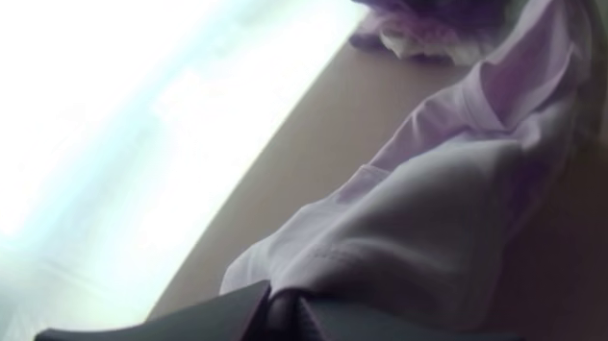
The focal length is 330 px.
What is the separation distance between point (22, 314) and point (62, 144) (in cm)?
33.1

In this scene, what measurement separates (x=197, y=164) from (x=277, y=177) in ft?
0.668

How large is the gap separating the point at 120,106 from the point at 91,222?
214 mm

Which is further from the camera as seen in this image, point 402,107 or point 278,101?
point 278,101

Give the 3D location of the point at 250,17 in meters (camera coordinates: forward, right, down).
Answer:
(0.657, -0.109, -0.333)

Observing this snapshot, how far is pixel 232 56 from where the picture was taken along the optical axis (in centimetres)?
65.2

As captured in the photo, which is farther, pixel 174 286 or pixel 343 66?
pixel 343 66

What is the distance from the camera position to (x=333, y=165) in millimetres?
514

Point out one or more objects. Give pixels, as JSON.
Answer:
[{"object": "shirt", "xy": [417, 216]}]

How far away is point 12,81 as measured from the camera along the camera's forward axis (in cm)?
34.0

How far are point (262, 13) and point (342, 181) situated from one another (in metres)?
0.436

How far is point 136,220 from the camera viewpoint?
1.865 feet

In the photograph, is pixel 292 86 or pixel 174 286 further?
pixel 292 86

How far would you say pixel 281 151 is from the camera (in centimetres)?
57.5

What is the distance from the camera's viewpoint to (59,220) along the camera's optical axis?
1.478ft

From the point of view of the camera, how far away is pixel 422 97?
52.8cm

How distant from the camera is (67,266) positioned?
472mm

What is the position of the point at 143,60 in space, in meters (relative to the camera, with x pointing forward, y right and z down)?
(0.513, -0.275, -0.199)
